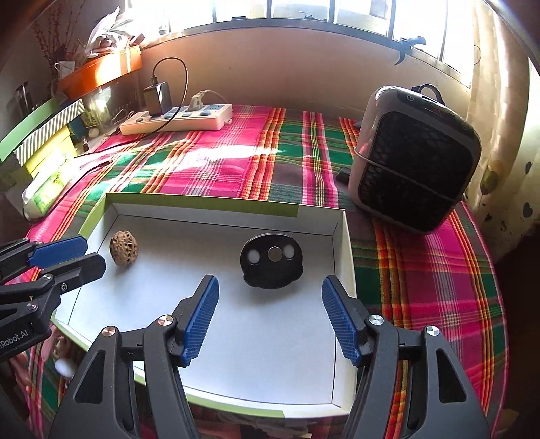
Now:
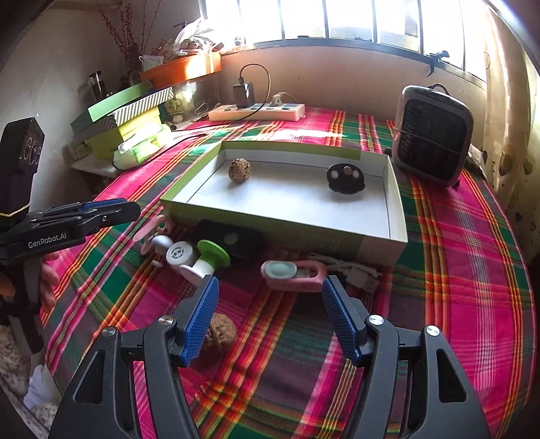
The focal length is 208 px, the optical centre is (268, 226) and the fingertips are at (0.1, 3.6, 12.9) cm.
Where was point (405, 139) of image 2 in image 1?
[372, 173]
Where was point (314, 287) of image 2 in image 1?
out of view
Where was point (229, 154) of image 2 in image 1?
[119, 209]
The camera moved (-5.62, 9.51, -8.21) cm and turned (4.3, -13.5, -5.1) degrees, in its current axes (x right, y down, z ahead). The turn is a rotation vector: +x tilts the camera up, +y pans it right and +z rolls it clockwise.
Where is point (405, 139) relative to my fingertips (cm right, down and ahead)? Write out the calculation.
Same point in image 1: (372, 173)
Lens distortion: too large to triangulate
Depth ≈ 22.4 cm
Right of the camera ≈ 19.0 cm
Down from the camera ≈ -12.1 cm
From the fingertips = (right, down, depth) - fingertips = (19.0, -12.1, 22.4) - (0.1, 3.6, 12.9) = (18.9, -15.7, 9.5) cm
Is that point where the fingertips would close? no
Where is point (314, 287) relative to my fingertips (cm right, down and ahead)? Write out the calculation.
Same point in image 1: out of view, so can't triangulate
Depth ≈ 14.5 cm
Right of the camera ≈ 3.4 cm
Down from the camera ≈ 4.4 cm
From the fingertips = (right, down, depth) - fingertips = (3.4, 4.4, 14.5) - (0.1, 3.6, 12.9) = (3.3, 0.8, 1.6) cm
Is that point where the fingertips would close? maybe
